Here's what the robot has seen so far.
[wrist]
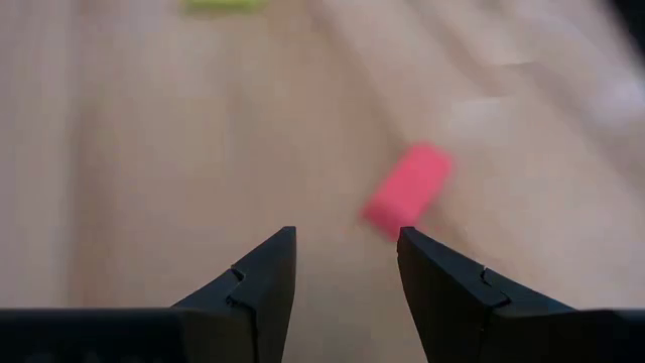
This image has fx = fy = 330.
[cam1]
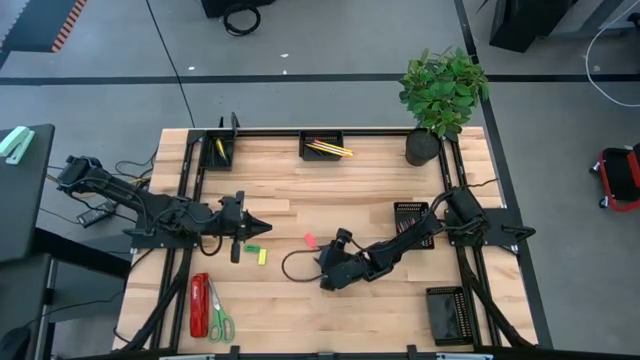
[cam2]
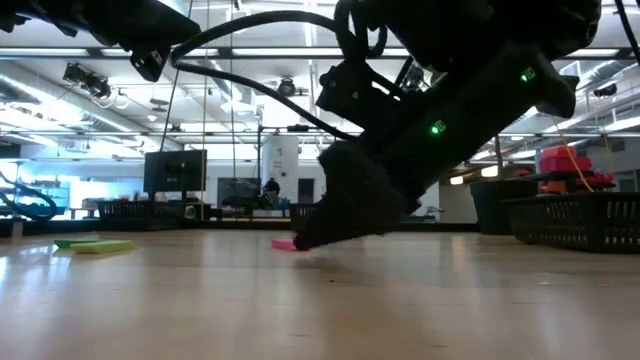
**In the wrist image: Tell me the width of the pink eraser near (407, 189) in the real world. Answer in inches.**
0.8

